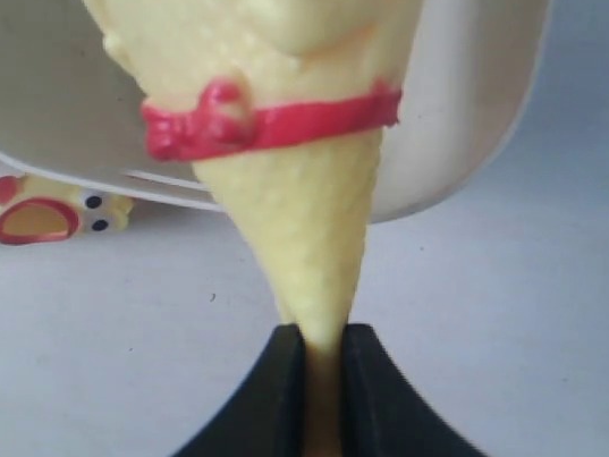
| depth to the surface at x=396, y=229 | 302 millimeters. |
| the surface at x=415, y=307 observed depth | 304 millimeters. |
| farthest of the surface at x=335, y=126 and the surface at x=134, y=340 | The surface at x=134, y=340. |
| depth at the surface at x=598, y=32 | 298 millimeters. |
